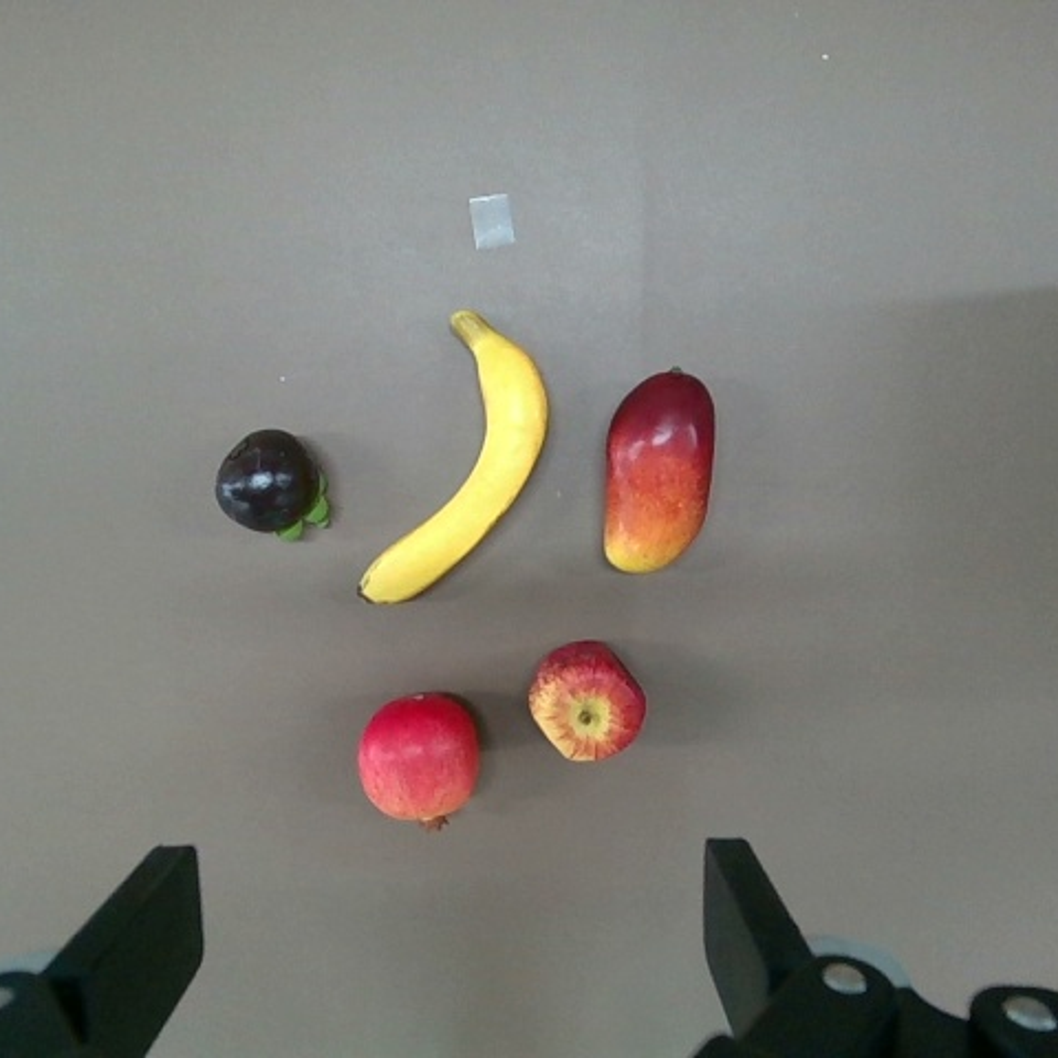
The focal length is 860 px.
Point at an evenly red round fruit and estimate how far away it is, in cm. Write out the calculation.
Pixel: (419, 748)
Opposite edges: (401, 818), (437, 693)
Span in the image = sqrt((437 - 401)**2 + (818 - 693)**2) = 130 px
Actual span ~ 7.9 cm
Distance from the camera = focal length * actual span / span in the image = 860 * 7.9 / 130 = 52.3 cm
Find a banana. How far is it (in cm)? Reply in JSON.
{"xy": [428, 552], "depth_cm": 52.3}
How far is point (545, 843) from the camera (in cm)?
59.1
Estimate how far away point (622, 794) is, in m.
0.58
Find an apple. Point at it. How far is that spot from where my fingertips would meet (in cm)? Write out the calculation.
Where the fingertips would meet: at (458, 861), depth ~ 16.4 cm
Apple: at (585, 695), depth ~ 50.8 cm
Ahead = object depth - fingertip depth = 50.8 - 16.4 = 34.4 cm
Right of the fingertips ~ 5.4 cm
Down from the fingertips ~ 3.1 cm
Total distance = sqrt(ahead**2 + right**2 + down**2) = sqrt(34.4**2 + 5.4**2 + 3.1**2) = 35.0 cm
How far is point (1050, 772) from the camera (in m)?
0.56
